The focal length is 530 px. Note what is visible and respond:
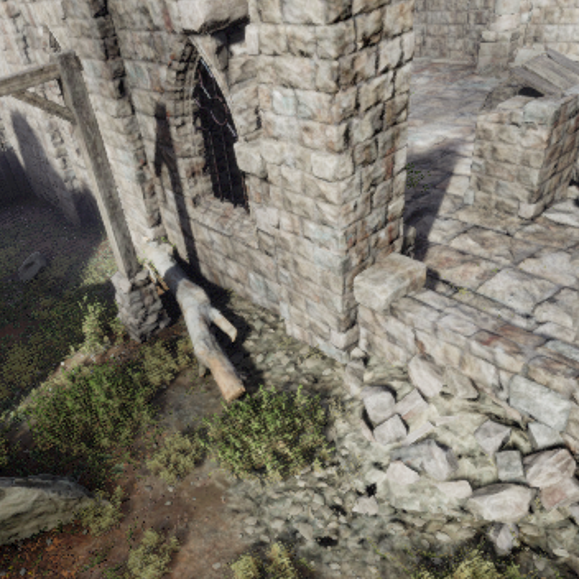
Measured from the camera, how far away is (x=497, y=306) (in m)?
8.56

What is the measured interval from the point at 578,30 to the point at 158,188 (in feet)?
47.2

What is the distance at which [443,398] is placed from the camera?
664cm

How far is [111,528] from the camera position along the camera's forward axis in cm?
607

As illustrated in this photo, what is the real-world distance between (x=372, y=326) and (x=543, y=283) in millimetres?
3151

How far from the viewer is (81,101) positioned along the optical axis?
7305 millimetres

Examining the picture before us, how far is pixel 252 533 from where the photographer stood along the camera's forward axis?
583 centimetres

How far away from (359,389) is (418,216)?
16.6 feet

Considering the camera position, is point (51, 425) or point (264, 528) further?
point (51, 425)

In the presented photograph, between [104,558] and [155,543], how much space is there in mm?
634

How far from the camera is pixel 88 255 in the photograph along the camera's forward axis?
1293cm

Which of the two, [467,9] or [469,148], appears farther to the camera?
[467,9]

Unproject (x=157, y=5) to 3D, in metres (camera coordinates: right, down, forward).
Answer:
(-2.04, -4.25, 7.98)

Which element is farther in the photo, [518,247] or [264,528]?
[518,247]

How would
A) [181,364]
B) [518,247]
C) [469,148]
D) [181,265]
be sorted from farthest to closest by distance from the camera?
1. [469,148]
2. [181,265]
3. [518,247]
4. [181,364]

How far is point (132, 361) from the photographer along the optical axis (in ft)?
28.5

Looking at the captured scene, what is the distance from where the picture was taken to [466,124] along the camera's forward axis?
15306mm

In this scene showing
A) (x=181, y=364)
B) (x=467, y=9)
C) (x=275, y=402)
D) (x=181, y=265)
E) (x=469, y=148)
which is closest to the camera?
(x=275, y=402)

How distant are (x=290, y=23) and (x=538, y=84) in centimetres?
1188

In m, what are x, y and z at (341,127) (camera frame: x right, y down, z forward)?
(0.54, -1.80, 6.15)

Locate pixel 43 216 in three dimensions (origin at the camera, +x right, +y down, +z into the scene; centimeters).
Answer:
(-769, -226, 1570)

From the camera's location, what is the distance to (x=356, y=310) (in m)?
7.75

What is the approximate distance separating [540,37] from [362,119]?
15118 millimetres
